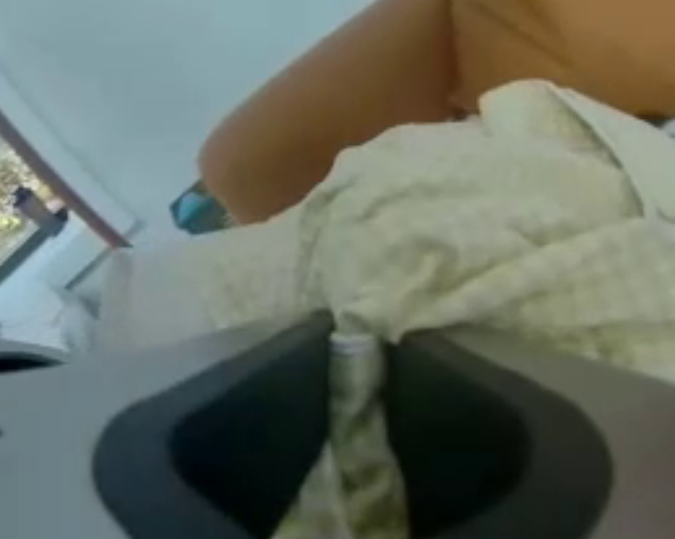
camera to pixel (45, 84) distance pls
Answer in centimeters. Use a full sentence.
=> From where the picture was taken, pixel (45, 84) is about 86.3 centimeters away.
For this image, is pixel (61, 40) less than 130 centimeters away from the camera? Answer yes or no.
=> Yes
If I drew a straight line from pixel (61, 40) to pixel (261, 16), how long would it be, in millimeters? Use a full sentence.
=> Between pixel (61, 40) and pixel (261, 16), the distance is 582 millimeters.
